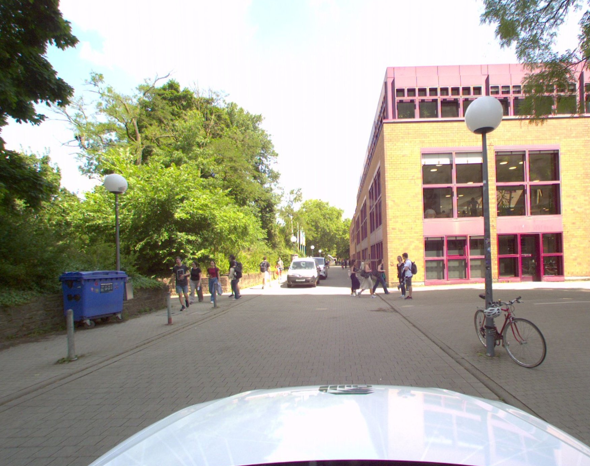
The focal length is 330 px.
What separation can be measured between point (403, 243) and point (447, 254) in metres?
2.58

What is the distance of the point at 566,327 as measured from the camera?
5.70 meters

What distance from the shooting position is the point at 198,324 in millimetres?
8445

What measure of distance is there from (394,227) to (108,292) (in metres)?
13.6

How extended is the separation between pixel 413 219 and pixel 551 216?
773 centimetres

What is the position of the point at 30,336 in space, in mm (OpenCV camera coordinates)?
(-5337, 2127, 7430)

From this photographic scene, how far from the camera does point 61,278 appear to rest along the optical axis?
28.5 feet

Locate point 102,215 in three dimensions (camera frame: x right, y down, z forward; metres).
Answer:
(-9.01, -0.76, 17.32)

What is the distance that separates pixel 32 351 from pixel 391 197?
51.9ft

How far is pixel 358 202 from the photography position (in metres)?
42.5

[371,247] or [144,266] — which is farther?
[371,247]

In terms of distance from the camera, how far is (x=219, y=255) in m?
17.7

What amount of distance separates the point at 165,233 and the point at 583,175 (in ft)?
74.1

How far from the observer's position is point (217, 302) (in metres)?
12.8

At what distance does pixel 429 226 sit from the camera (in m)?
17.5

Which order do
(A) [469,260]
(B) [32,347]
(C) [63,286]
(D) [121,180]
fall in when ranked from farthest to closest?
(A) [469,260] > (D) [121,180] > (C) [63,286] > (B) [32,347]

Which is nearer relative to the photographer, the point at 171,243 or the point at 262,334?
the point at 262,334

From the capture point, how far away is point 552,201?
18.0 m

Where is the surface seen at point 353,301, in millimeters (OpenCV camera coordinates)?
(2269, 2601, 12174)

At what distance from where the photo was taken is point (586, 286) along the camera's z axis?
13.3m

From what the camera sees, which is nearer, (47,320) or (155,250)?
(47,320)

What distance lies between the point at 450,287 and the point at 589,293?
5.63m

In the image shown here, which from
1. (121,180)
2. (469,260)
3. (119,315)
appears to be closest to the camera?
(119,315)
